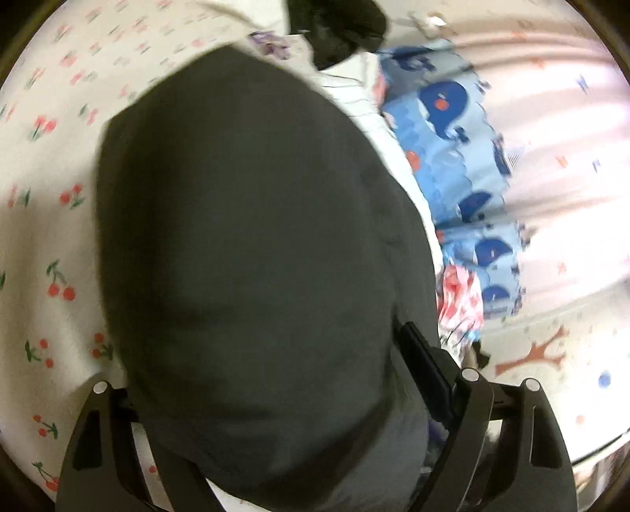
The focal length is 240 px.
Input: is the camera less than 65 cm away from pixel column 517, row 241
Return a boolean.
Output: False
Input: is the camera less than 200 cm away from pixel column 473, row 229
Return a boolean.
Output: True
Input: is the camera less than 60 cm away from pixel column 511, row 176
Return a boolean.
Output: False
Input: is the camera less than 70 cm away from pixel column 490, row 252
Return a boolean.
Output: False
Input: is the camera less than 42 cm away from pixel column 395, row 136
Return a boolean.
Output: False
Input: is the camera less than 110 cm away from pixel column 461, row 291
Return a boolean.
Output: True
